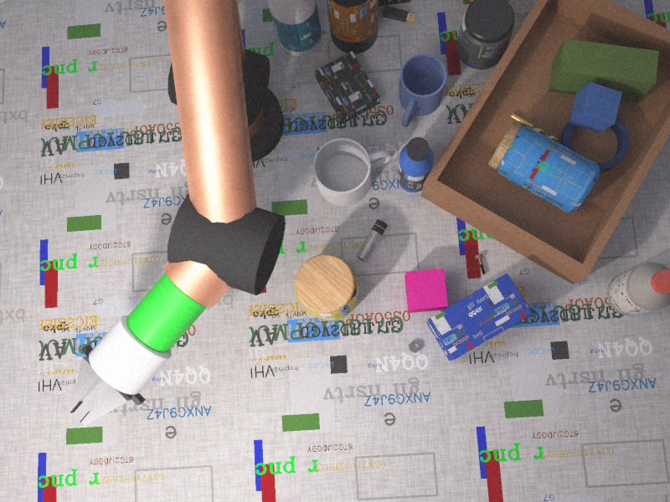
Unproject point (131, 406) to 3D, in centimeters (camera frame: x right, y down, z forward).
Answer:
(-30.4, 23.1, 108.8)

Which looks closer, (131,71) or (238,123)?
(238,123)

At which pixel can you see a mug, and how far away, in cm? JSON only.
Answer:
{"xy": [345, 171], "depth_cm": 112.7}

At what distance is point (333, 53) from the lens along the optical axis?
45.91 inches

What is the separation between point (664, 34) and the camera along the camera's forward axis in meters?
1.06

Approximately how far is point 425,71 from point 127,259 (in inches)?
21.39

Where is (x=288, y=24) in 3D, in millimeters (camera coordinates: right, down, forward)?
(-68, -331, 1067)

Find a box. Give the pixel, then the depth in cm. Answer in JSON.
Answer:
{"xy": [478, 317], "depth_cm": 100.5}

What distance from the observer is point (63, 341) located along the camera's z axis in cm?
111.1

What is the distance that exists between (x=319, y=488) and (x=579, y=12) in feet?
2.67

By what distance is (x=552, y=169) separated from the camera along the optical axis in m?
1.03

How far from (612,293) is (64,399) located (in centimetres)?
82.1

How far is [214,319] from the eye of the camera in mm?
1103

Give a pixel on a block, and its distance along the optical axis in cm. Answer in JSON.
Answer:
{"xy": [595, 107], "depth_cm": 104.2}

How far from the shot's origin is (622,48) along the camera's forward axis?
3.459 ft

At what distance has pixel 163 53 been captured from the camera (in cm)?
118.4

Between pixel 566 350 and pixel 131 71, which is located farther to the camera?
pixel 131 71

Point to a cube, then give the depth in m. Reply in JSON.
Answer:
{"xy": [425, 290], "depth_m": 1.037}

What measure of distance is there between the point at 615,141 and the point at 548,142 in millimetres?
141

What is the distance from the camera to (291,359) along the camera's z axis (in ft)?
3.56

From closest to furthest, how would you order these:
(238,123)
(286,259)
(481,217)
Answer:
1. (238,123)
2. (481,217)
3. (286,259)
